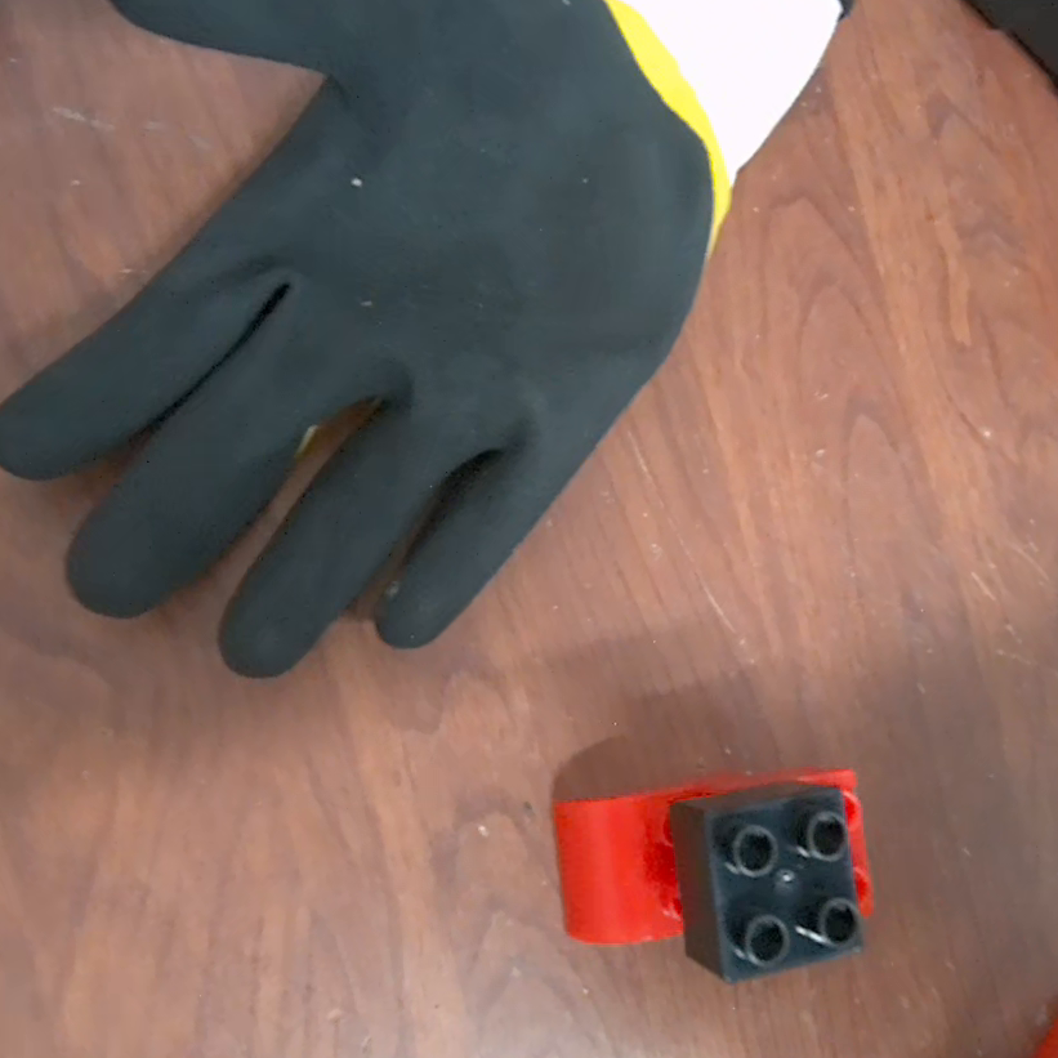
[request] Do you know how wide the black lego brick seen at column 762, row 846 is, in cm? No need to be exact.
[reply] 4
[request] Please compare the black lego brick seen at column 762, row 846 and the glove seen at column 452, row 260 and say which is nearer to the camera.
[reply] black lego brick
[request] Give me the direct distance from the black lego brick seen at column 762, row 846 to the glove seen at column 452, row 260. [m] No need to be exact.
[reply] 0.15
